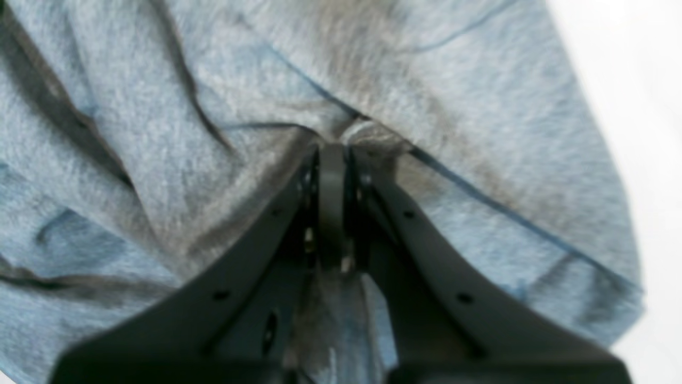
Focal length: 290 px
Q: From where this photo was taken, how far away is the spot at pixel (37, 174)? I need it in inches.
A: 4.3 in
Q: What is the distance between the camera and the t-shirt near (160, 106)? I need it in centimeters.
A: 11.2 cm
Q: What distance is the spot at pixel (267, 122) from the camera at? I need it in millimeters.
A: 117 mm
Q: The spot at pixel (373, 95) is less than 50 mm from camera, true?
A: no
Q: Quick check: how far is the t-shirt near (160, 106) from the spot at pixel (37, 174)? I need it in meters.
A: 0.052 m
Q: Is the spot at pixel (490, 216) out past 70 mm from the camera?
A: yes
